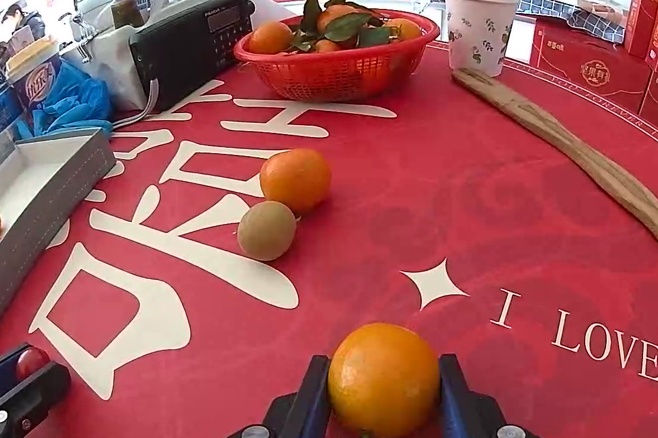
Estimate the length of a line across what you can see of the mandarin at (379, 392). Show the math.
Real span: about 3.3 cm
Edges: (366, 433), (401, 327)
Apparent span = sqrt((401 - 366)^2 + (433 - 327)^2) = 112 px
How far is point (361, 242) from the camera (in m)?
0.169
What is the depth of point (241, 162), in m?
0.216
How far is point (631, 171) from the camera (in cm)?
20.8
